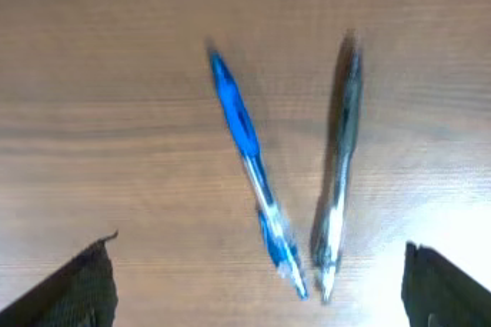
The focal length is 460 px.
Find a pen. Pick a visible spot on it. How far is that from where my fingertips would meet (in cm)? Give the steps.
Where the fingertips would meet: at (261, 270), depth: about 9.5 cm
Pen: at (274, 224), depth: about 25.6 cm
Ahead = object depth - fingertip depth = 25.6 - 9.5 = 16.1 cm
Right of the fingertips: about 0.7 cm
Down from the fingertips: about 3.4 cm
Straight-line distance = sqrt(ahead^2 + right^2 + down^2) = sqrt(16.1^2 + 0.7^2 + 3.4^2) = 16.5 cm
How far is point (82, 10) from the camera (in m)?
0.25
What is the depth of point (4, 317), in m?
0.06
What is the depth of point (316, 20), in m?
0.24
